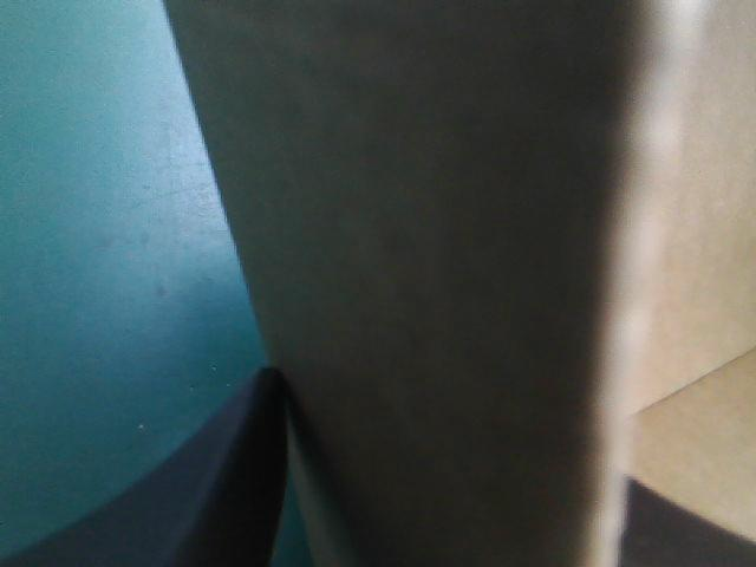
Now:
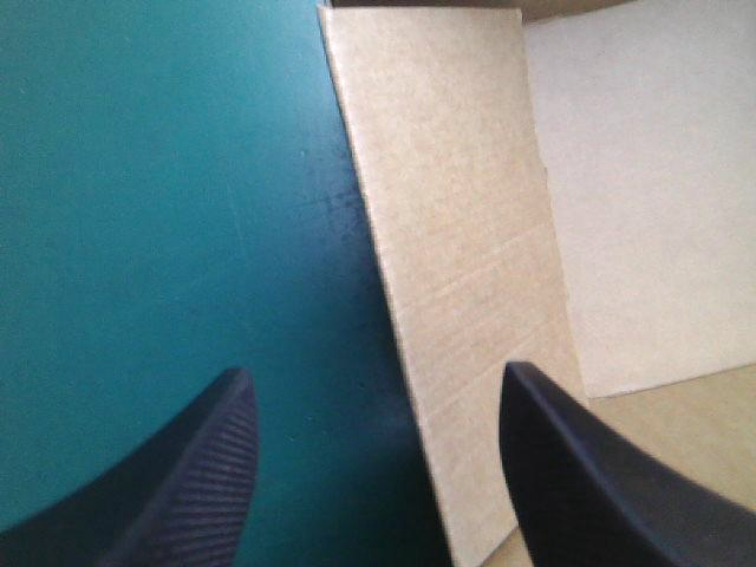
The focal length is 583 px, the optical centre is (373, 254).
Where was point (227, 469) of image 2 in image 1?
on the gripper
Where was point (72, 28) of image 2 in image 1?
out of view
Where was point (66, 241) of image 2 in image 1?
out of view
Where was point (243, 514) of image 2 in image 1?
on the gripper
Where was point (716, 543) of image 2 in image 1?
on the gripper
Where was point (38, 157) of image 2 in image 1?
out of view
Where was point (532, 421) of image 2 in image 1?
on the gripper
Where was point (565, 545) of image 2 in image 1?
on the gripper
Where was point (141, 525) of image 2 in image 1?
on the gripper
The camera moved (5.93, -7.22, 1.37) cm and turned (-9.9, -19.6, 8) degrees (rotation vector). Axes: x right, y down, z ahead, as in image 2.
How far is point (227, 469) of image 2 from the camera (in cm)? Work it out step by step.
Match in image 1: it moves with the camera, so can't triangulate
Depth by eye ≈ 9.8 cm
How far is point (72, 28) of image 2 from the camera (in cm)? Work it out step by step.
Match in image 1: out of view, so can't triangulate
Depth by eye ≈ 27.6 cm
